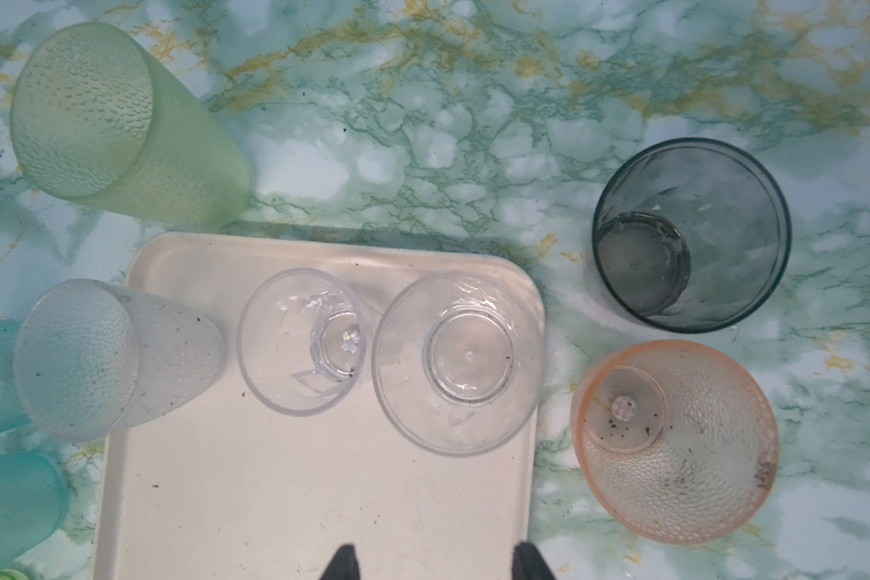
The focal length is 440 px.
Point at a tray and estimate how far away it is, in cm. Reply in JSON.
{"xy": [239, 490], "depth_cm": 28.0}
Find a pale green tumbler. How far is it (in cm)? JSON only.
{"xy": [118, 139], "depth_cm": 19.7}
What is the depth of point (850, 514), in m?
0.229
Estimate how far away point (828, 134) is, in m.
0.239
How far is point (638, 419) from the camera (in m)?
0.244
